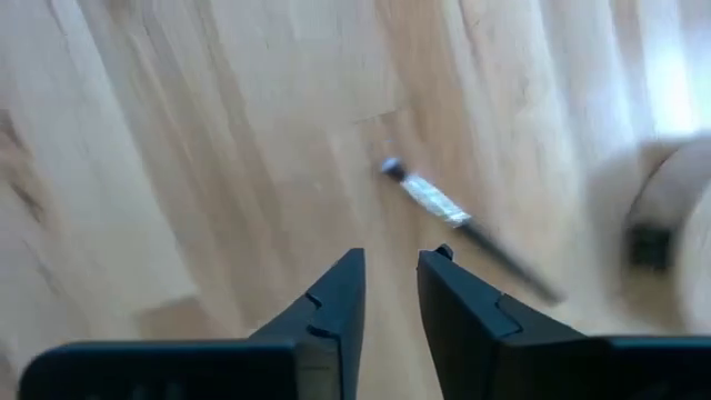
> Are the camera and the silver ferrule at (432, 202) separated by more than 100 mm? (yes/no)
yes
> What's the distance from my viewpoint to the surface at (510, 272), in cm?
Maybe 20.9 cm.
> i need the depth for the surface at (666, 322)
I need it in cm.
It's roughly 22.6 cm from the lens.
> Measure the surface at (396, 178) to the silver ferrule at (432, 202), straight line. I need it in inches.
Straight line: 1.0 in.
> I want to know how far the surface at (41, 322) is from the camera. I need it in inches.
6.6 in or so.
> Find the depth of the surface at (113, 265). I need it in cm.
About 17.1 cm from the camera.
